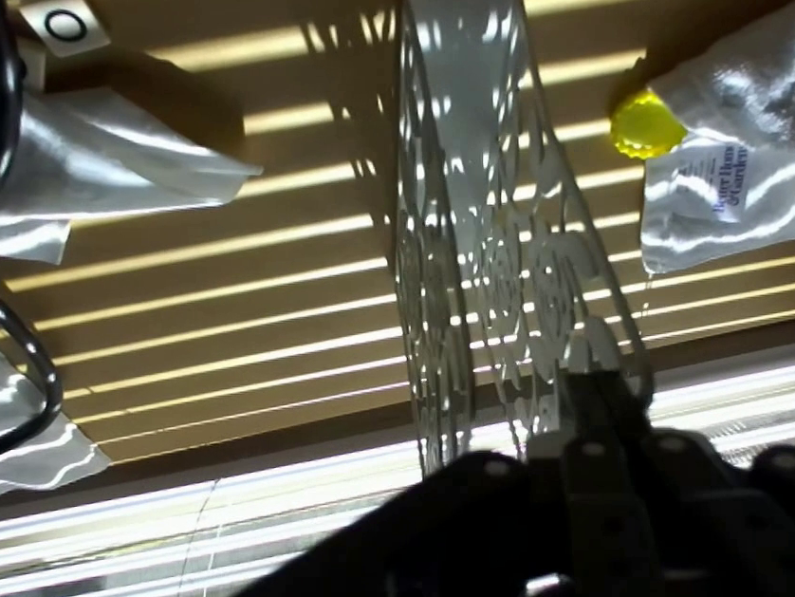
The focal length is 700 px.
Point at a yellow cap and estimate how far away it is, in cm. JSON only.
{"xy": [646, 130], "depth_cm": 29.0}
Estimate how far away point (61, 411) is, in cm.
39.8
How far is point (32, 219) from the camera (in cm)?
26.8
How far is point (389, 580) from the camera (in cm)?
9.4
